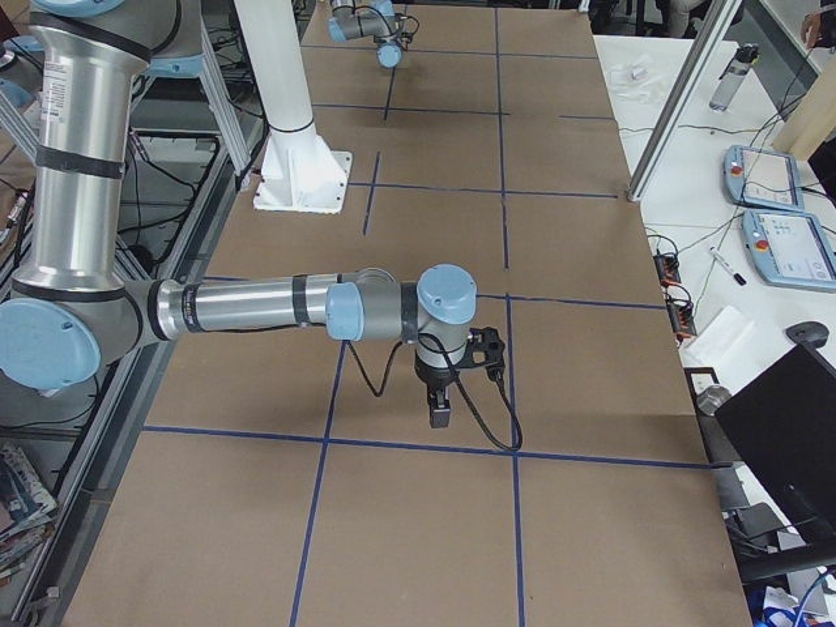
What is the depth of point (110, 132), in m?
0.559
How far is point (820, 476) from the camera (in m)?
0.790
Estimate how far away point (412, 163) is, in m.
1.540
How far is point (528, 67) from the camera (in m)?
1.875
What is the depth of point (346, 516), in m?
0.938
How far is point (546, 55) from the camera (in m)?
1.943
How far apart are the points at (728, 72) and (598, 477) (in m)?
1.687
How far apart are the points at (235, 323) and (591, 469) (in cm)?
74.9
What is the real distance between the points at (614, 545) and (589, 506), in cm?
7.7
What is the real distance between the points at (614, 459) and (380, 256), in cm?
75.0
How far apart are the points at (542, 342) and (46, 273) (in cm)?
95.8
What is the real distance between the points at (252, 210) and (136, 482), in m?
0.778
